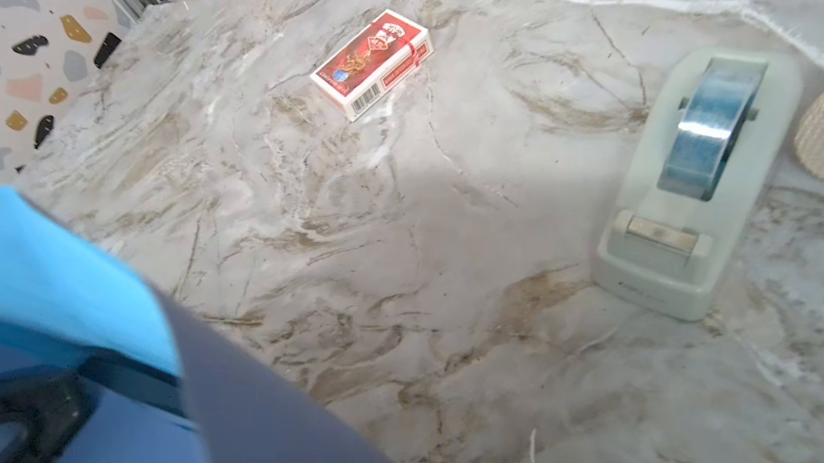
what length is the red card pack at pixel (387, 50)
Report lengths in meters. 0.090
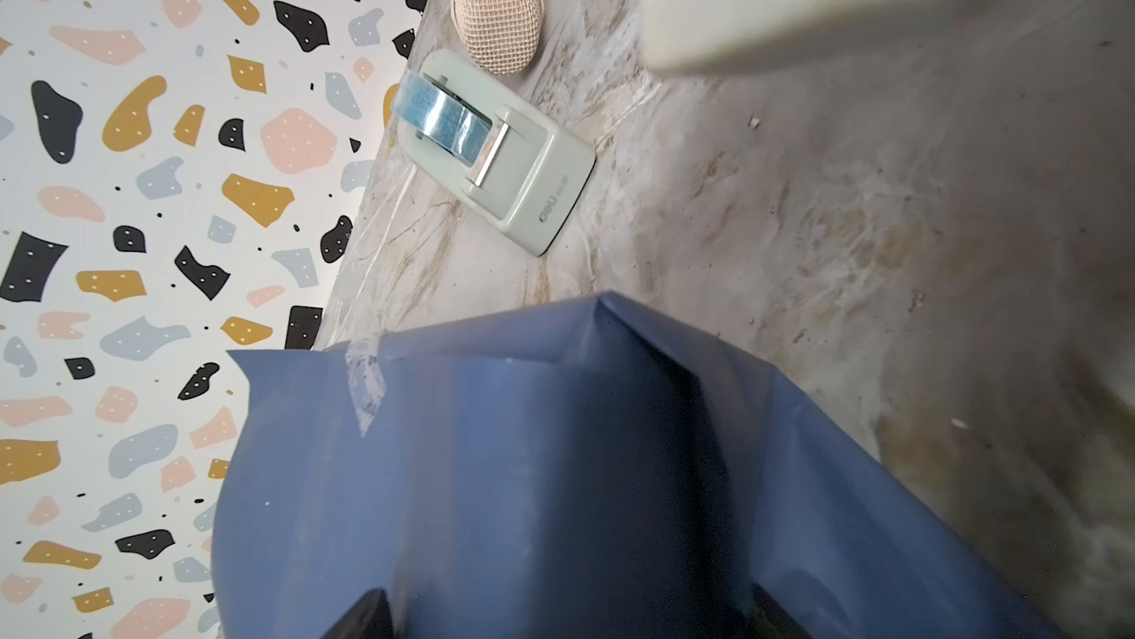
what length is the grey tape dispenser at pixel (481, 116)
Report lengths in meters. 0.100
